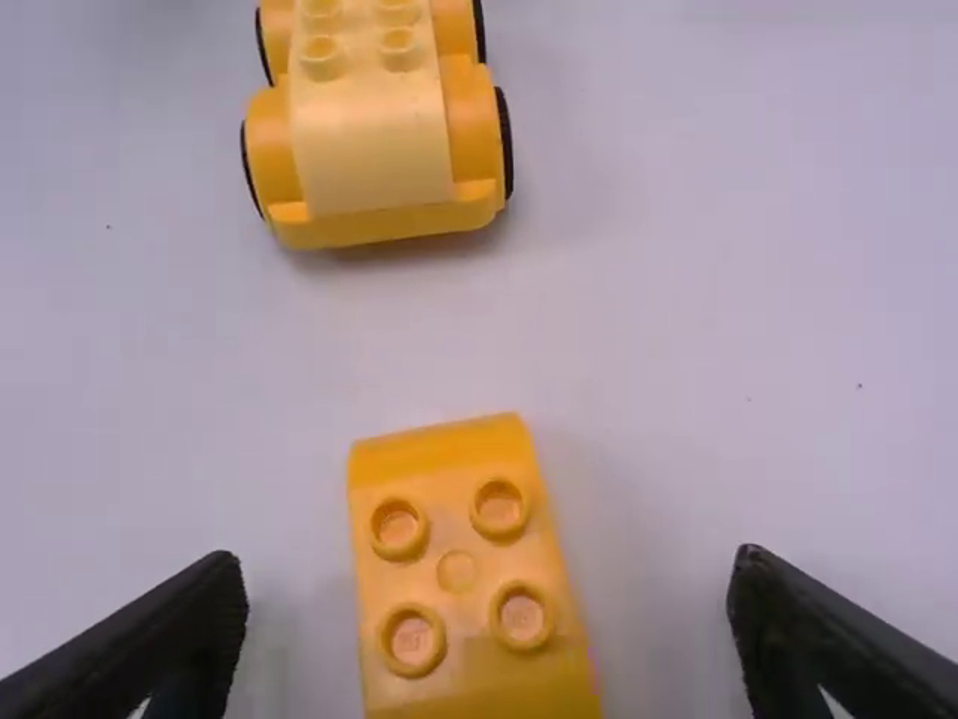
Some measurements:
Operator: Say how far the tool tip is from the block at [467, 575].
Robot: approx. 11 millimetres
